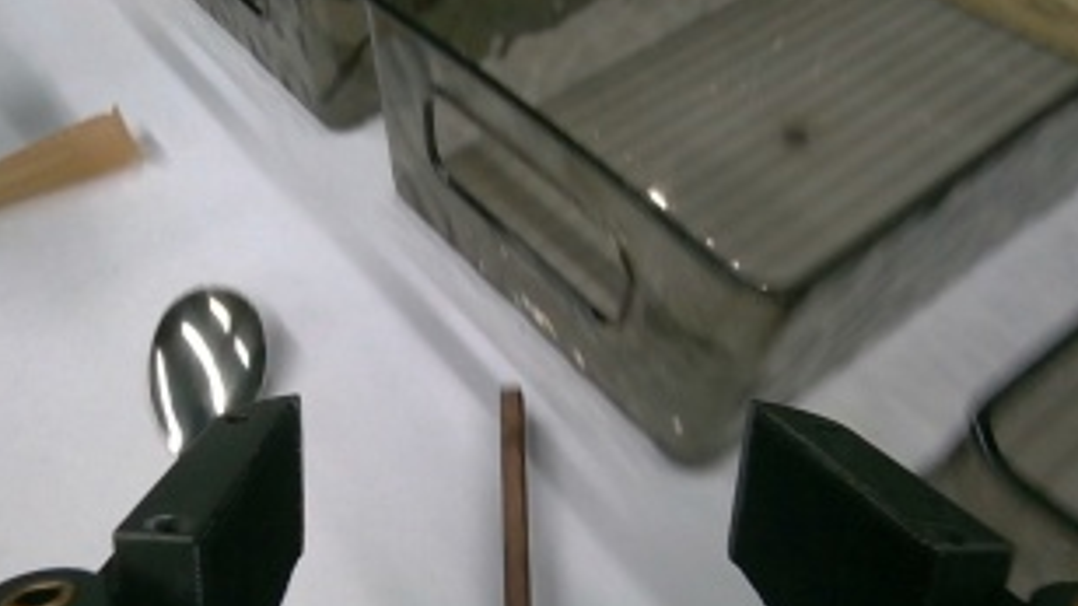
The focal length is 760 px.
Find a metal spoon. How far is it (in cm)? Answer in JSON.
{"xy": [211, 352], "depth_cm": 22.3}
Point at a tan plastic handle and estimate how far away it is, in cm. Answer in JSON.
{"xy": [92, 148], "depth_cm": 28.3}
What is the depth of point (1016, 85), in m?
0.280
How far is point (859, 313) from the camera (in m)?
0.182
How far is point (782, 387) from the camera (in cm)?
19.3
